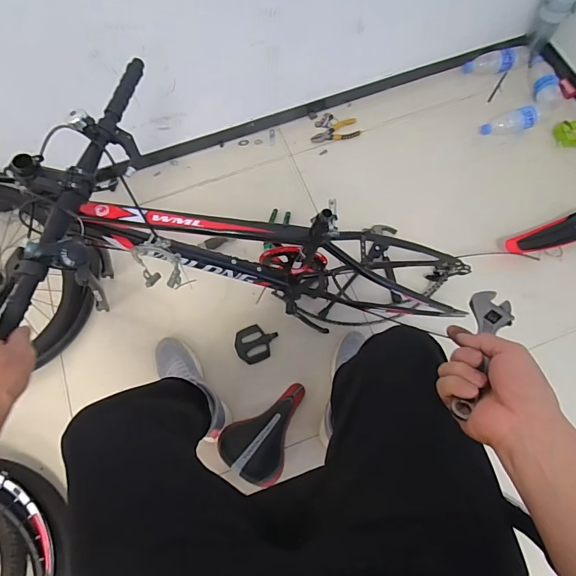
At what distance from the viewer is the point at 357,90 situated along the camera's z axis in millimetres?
1244

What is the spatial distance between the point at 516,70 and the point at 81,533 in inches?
61.50

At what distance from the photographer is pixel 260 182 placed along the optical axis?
110.9cm

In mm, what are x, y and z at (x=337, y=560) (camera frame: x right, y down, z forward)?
(55, 304, 432)

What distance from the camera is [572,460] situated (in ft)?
0.977

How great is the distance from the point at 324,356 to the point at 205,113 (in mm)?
756

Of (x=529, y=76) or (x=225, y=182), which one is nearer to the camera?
(x=225, y=182)

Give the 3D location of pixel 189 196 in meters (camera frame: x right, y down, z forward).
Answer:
(-0.284, -0.264, 1.121)

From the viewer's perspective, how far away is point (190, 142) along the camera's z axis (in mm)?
1150

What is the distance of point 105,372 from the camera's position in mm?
1068

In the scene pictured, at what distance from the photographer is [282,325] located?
3.367ft

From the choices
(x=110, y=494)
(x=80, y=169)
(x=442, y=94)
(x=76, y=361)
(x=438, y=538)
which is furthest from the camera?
(x=442, y=94)

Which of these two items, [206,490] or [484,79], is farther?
[484,79]

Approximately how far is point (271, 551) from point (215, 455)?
438 millimetres

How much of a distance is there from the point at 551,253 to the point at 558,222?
91 mm

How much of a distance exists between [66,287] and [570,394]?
5.139 ft

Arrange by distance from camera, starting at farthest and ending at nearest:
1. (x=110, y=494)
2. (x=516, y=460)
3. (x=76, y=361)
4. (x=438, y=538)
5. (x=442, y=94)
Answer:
(x=442, y=94), (x=76, y=361), (x=110, y=494), (x=438, y=538), (x=516, y=460)

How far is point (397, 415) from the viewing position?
0.455 meters

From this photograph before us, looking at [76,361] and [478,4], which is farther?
[478,4]

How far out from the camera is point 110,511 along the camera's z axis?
439mm

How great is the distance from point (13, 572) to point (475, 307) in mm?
1089

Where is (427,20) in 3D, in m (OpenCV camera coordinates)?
(0.413, -0.794, 1.148)

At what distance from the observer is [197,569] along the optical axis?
0.439 metres
